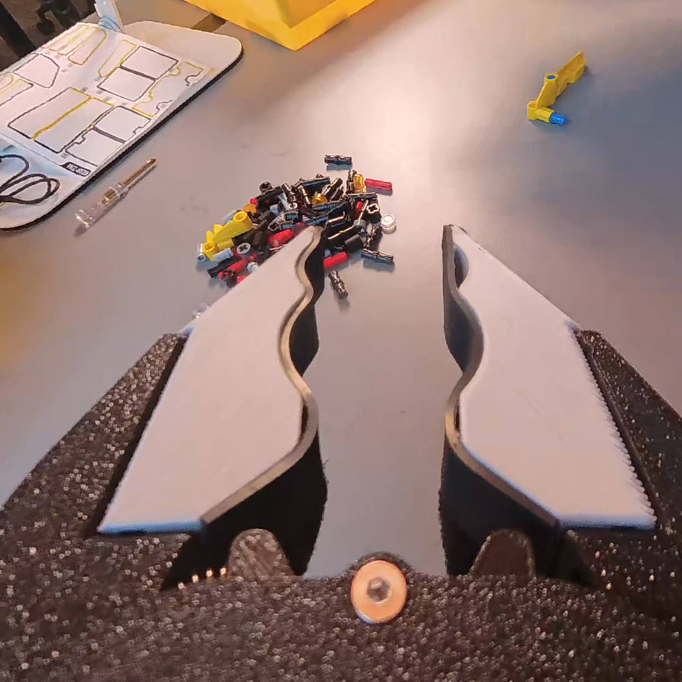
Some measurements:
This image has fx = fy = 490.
<question>What depth would a depth sensor at the camera report for the grey counter at 629,269 (cm)? A rough figure will do.</question>
<answer>about 20 cm</answer>
<question>For point 510,411 and point 513,48, whose distance to the camera is larger?</question>
<answer>point 513,48</answer>
<question>Based on this photo, what's the distance between point 80,394 and the grey counter at 629,269 (cm)? A rough figure will do.</question>
<answer>about 26 cm</answer>
<question>How far away from the viewer does point 155,663 sit (cm)? A rough figure will do.</question>
<answer>about 5 cm</answer>
<question>Guess how far point 63,59 is from the lens. I need it in cm. A rough figure will do.</question>
<answer>about 39 cm</answer>
<question>Please compute the straight-line distance between point 513,48 and point 155,663. I need it in cm. A rough figure will do.</question>
<answer>about 36 cm</answer>
<question>Need depth of point 80,394 from the camera. I need it in cm. A rough figure will do.</question>
<answer>about 25 cm</answer>
